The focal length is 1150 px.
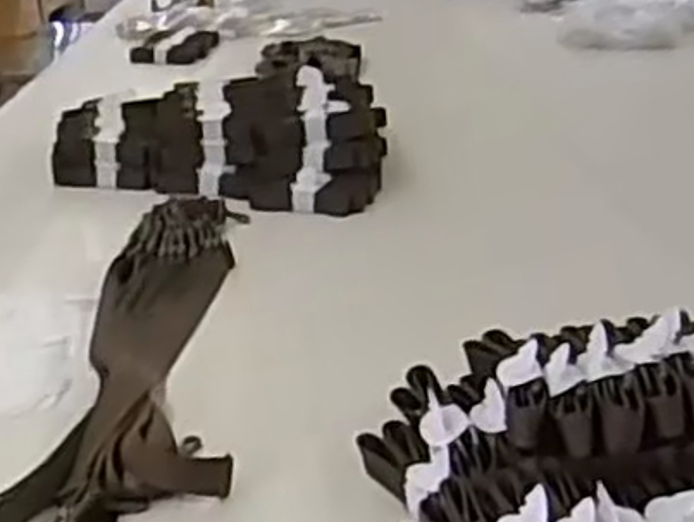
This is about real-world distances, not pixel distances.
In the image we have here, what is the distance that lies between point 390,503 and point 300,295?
0.555 metres

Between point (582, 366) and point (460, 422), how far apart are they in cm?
12.3

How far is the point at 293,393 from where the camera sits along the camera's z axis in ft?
4.223

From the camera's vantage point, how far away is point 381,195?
2.056 m

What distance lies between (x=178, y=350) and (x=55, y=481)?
1.170 feet

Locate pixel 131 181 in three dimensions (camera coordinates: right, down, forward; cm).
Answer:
(-39.0, -14.5, 208.4)

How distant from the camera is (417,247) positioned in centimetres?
182.7

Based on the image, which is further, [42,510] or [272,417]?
[272,417]

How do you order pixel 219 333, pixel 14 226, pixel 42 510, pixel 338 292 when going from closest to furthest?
1. pixel 42 510
2. pixel 219 333
3. pixel 338 292
4. pixel 14 226

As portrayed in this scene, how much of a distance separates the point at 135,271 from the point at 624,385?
0.778 meters

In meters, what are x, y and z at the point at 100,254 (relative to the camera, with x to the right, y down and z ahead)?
(-0.361, -0.011, 1.696)

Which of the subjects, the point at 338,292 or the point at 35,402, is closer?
the point at 35,402

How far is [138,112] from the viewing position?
7.371 ft

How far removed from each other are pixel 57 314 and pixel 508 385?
67.6cm

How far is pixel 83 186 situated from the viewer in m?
2.091

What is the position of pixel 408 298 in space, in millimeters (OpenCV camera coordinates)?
(85, 51, 1573)

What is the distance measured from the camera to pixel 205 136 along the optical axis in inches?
81.72

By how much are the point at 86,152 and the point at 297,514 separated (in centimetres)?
122.3

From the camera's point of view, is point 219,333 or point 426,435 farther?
point 219,333

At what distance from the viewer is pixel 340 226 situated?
1.873 m

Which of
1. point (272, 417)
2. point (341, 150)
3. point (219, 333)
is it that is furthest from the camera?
point (341, 150)

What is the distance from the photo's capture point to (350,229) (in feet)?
6.119

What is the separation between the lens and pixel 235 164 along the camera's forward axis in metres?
2.020
